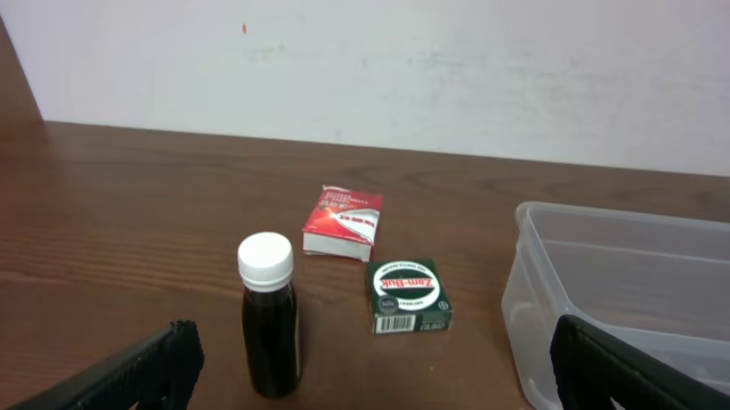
Where does the dark green Zam-Buk box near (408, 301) sit laterally compared with the fingertips?
[a] right 33 mm [b] left 33 mm

[a]

How much left-right adjustment before the fingers are lined up with the bottle?
[a] right 55 mm [b] left 55 mm

[b]

How far forward must the end effector still travel before its fingertips draw even with the dark green Zam-Buk box?
[a] 161 mm [b] 246 mm

[a]

